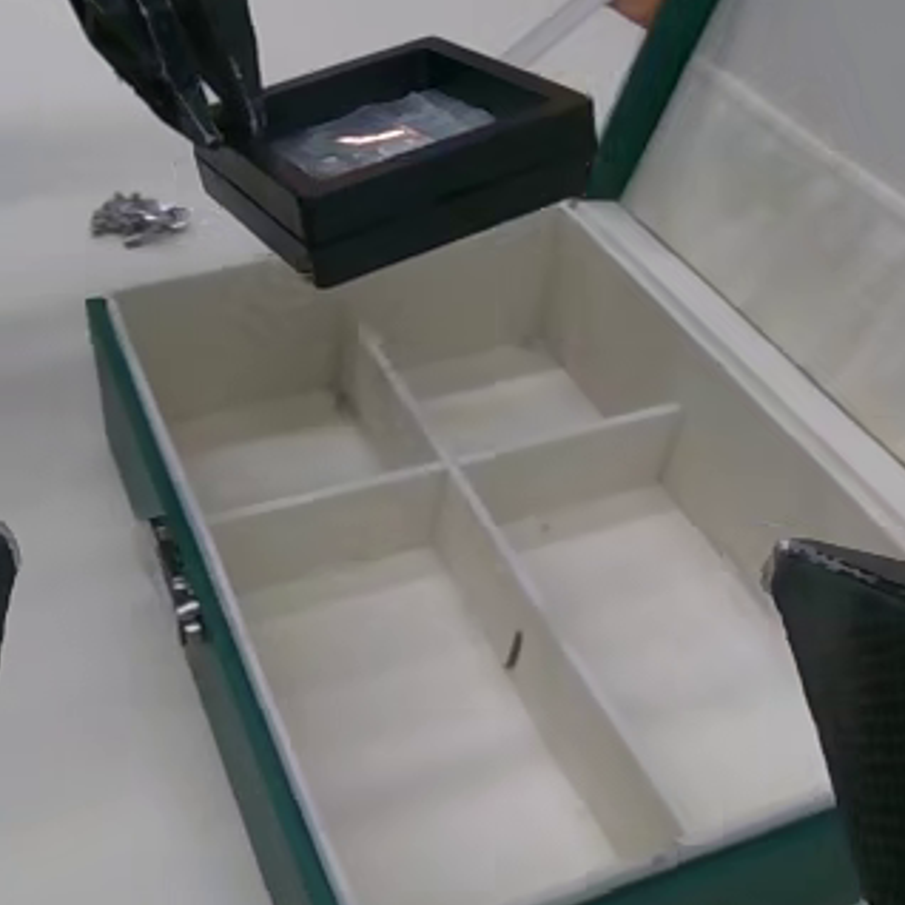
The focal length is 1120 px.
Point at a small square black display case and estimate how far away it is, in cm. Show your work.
Pixel: (399, 209)
Edges: (232, 213), (568, 88)
Span in the image = √((568 - 232)² + (213 - 88)²) = 358 px
Physical span ≈ 8.6 cm
Distance = focal length · physical span / span in the image = 1120 · 8.6 / 358 = 26.9 cm
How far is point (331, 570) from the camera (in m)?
0.325
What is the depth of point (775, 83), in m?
0.323
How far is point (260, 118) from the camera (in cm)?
25.6
